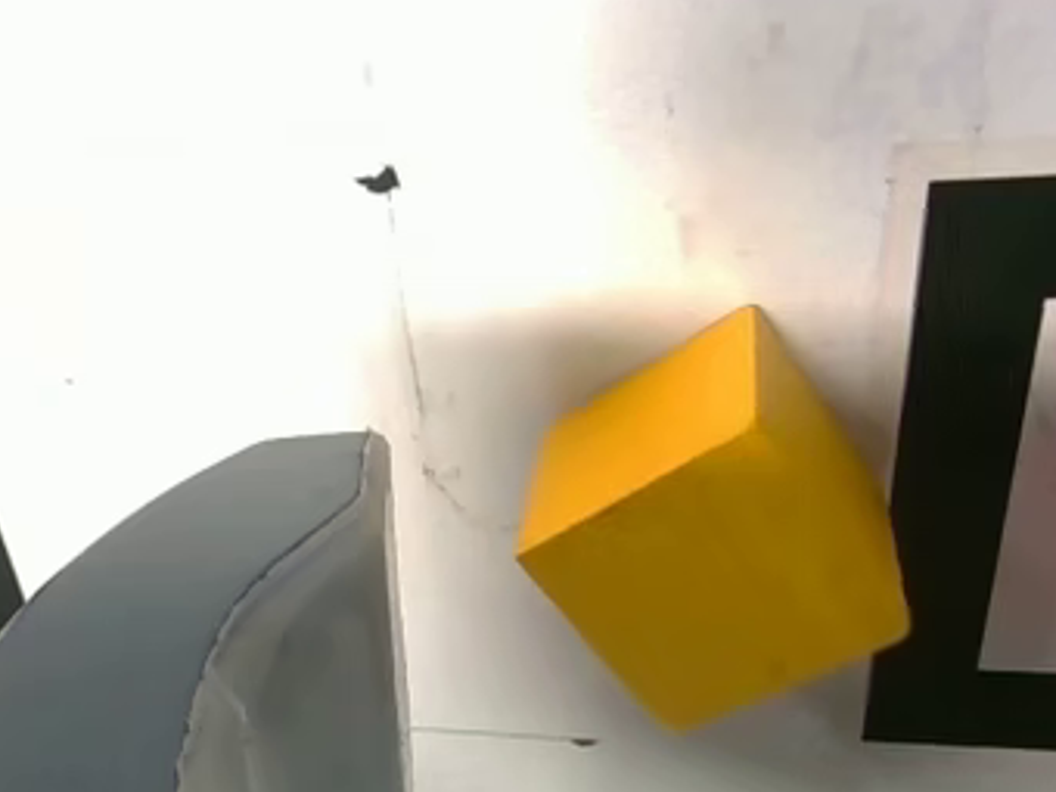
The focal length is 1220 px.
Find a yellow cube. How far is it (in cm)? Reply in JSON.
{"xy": [709, 538], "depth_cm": 16.7}
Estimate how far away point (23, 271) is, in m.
0.214
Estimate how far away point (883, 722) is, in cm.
22.7
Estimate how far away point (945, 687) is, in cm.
22.0
